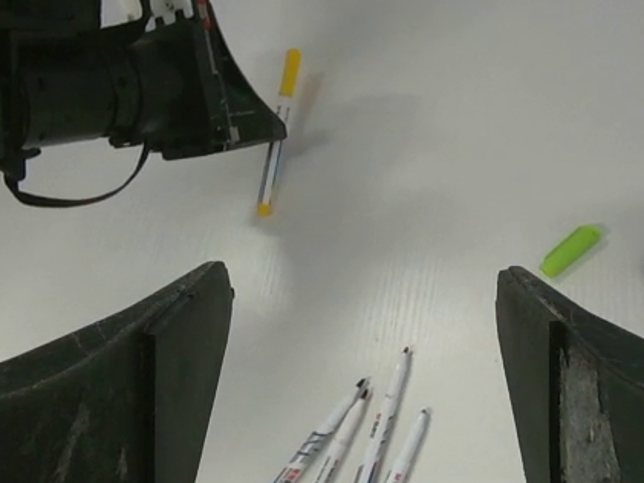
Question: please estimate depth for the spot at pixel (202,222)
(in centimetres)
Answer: 49.4 cm

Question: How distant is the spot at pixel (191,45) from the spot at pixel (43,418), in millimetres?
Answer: 341 mm

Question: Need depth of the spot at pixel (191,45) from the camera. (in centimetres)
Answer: 37.9 cm

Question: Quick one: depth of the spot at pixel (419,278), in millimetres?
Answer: 401 mm

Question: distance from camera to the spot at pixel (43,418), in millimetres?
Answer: 72 mm

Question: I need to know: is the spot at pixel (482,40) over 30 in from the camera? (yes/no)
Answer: no

